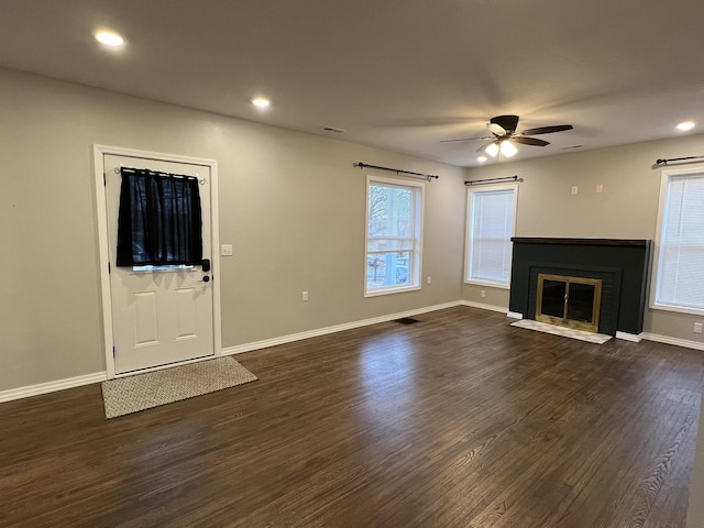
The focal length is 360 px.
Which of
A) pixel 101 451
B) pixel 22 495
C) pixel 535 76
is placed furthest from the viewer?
pixel 535 76

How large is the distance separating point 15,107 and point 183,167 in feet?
4.03

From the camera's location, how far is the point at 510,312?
19.3 ft

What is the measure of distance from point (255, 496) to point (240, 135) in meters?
3.34

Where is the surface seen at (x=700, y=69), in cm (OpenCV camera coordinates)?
(246, -137, 253)

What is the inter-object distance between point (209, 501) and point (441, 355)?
9.20 ft

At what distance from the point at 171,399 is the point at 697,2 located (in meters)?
4.17

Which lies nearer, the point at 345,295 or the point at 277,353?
the point at 277,353

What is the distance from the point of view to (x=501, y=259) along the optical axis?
6.30m

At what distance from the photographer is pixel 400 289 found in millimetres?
5734

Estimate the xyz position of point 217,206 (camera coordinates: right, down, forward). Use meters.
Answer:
(-1.41, -0.60, 3.74)

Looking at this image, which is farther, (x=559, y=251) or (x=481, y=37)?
(x=559, y=251)

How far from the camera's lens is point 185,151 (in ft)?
11.6

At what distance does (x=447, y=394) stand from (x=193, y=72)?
330cm

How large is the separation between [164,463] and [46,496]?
0.55 meters

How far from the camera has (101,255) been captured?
10.4ft

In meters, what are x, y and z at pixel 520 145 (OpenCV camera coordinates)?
(2.30, -1.61, 4.88)

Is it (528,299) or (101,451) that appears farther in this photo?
(528,299)

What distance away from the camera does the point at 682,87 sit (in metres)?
2.85

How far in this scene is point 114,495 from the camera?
1899mm

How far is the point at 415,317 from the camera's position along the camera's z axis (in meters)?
5.80

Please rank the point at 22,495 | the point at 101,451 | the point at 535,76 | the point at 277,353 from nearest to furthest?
1. the point at 22,495
2. the point at 101,451
3. the point at 535,76
4. the point at 277,353

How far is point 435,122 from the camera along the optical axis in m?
3.86
